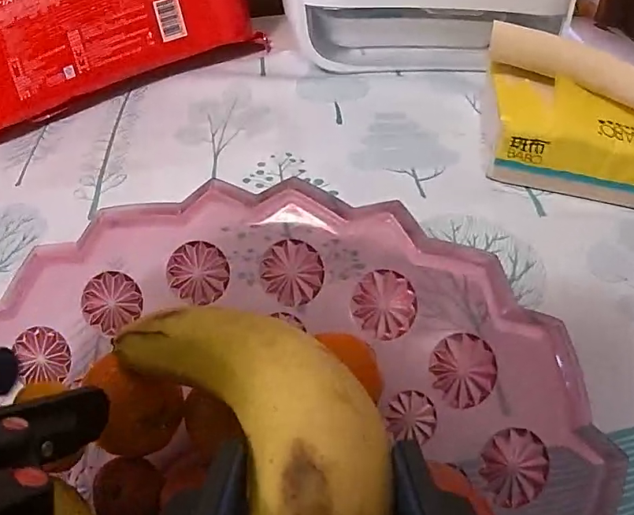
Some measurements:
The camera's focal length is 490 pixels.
(1) Tell me the distance from the viewpoint to point (418, 505). (Unit: cm) Round it.
Solution: Approx. 9 cm.
(2) What's the distance from my viewpoint to point (42, 431), in cm? Round it.
Solution: Approx. 10 cm.
(3) how far is it point (310, 278) to point (42, 431)
(Unit: cm) Round it.
Solution: Approx. 13 cm.
(4) How far is point (153, 309) from where the picture was taken, in cm? Round it.
Solution: Approx. 21 cm.
